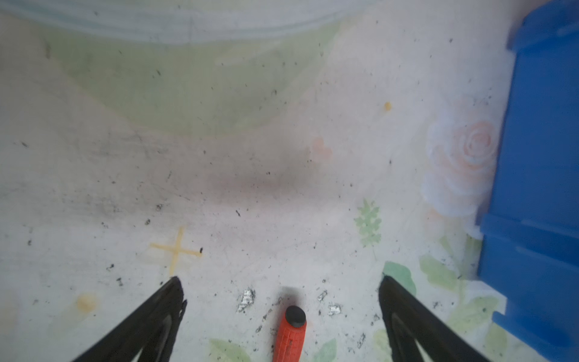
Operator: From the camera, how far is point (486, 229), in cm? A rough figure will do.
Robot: 16
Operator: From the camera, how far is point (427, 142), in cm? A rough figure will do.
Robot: 16
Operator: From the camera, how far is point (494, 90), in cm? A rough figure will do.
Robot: 16
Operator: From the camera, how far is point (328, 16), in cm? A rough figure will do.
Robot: 14
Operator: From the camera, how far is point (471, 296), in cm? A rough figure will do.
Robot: 18
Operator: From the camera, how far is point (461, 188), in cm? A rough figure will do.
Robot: 17
